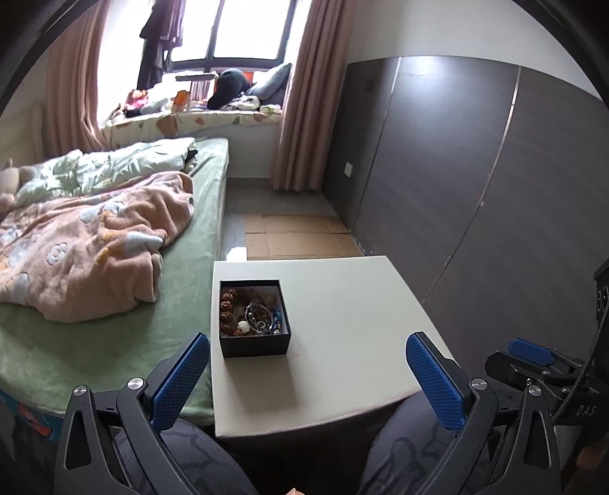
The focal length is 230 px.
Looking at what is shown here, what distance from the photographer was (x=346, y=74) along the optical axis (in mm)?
1362

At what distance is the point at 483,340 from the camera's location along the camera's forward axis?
0.604 meters

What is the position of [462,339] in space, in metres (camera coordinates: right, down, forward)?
(0.577, 0.277, 0.699)

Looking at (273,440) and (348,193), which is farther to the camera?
(348,193)

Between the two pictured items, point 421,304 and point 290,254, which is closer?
point 421,304

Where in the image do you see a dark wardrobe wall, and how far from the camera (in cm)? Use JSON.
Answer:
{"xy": [476, 183], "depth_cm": 61.8}

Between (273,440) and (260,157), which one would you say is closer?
(273,440)

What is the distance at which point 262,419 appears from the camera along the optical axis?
0.874 feet

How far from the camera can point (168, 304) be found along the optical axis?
384 millimetres

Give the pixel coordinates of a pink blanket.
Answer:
(91, 244)

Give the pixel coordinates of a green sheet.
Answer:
(76, 343)

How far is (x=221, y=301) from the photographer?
350 millimetres

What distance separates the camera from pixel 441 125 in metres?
0.714

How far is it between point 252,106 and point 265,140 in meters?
0.332

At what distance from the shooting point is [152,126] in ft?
4.199

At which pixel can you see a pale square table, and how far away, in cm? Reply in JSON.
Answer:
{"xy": [343, 328], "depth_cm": 42.1}

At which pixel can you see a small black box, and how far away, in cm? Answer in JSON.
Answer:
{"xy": [254, 344], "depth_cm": 32.1}

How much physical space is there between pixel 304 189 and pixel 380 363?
1.764m

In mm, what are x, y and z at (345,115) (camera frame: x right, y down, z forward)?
(290, -1104, 1470)

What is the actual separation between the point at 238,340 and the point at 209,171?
88.4 cm

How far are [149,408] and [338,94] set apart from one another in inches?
77.27

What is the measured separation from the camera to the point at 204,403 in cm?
27.1
